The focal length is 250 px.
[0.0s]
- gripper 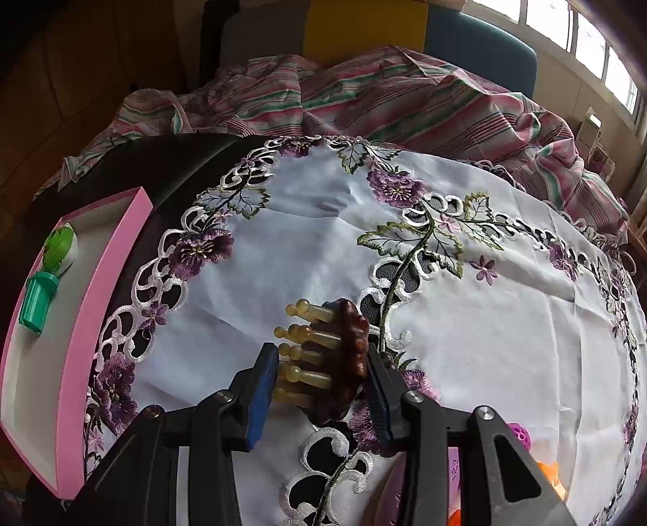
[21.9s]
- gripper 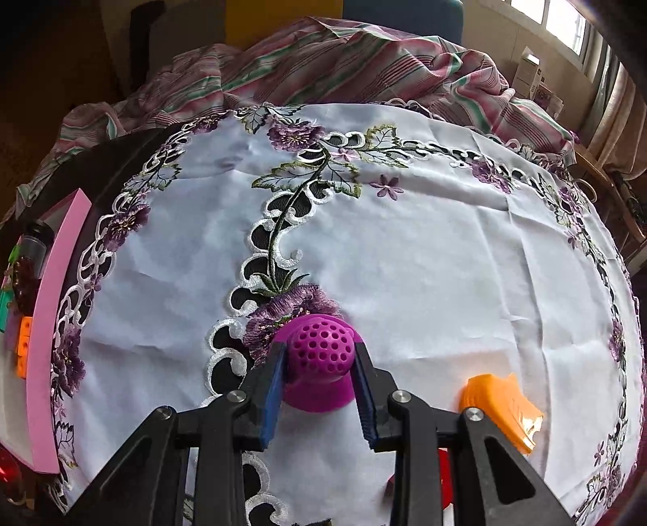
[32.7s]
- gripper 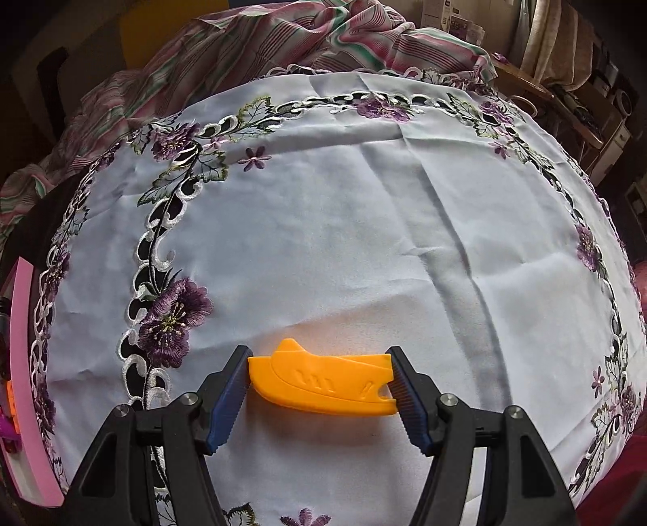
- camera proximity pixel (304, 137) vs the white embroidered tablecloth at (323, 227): The white embroidered tablecloth at (323, 227).
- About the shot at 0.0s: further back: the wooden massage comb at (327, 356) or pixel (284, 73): Pixel (284, 73).
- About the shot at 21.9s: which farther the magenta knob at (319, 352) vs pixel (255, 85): Pixel (255, 85).
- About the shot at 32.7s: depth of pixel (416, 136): 19.7 centimetres.
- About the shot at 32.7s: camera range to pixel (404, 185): 17.3 centimetres.
